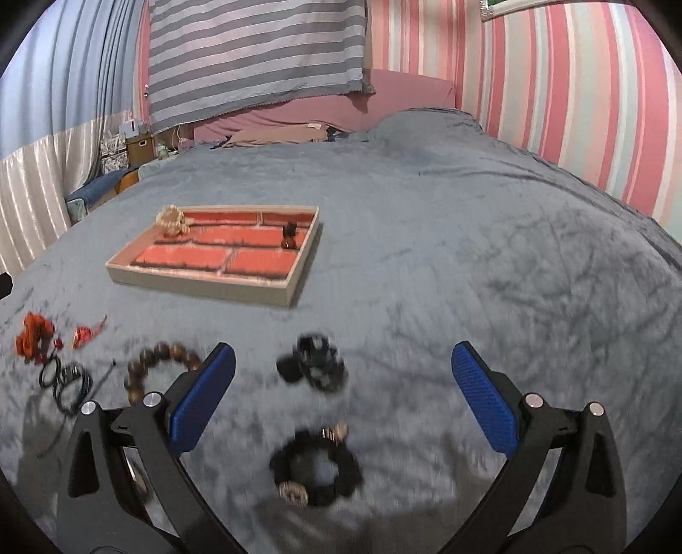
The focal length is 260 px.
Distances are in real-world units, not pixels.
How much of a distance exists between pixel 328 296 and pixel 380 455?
0.643ft

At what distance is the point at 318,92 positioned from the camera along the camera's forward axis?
1.521 m

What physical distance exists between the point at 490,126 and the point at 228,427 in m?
1.783

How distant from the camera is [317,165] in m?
0.910

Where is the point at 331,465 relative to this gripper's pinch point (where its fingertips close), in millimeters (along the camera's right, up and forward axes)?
(-8, -111, 32)

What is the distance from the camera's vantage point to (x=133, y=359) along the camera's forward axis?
21.0cm

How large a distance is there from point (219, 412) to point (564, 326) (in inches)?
14.81

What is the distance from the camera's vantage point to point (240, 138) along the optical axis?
58.17 inches

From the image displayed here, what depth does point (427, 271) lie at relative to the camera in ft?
1.145

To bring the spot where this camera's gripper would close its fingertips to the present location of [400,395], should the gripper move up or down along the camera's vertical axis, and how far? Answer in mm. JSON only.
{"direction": "down", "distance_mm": 73}

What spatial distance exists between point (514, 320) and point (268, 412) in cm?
27.7

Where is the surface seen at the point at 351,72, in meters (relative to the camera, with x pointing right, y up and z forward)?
(0.071, 1.305, 1.368)

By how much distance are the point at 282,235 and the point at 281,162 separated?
24.66 inches

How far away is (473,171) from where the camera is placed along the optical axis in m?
0.558

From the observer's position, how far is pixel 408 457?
0.541ft

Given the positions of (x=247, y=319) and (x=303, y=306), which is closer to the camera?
(x=247, y=319)

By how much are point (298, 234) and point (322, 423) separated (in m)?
0.332

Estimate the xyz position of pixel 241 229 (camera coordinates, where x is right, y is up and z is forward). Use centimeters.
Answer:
(-18.9, 7.9, 47.1)

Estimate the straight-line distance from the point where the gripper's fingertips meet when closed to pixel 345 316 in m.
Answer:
0.161

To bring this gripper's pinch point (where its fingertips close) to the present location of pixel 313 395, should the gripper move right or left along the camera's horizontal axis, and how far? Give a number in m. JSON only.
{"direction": "left", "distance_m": 0.024}

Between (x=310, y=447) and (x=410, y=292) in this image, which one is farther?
(x=410, y=292)

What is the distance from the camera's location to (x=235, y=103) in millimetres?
1499

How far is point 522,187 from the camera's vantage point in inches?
16.70

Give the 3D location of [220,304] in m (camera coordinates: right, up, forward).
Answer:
(-0.149, -0.041, 0.300)

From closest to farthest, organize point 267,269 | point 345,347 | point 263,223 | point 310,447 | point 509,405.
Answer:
point 509,405 < point 310,447 < point 345,347 < point 267,269 < point 263,223

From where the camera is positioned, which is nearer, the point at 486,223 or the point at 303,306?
the point at 303,306

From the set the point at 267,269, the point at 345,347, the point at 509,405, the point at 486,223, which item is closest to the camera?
the point at 509,405
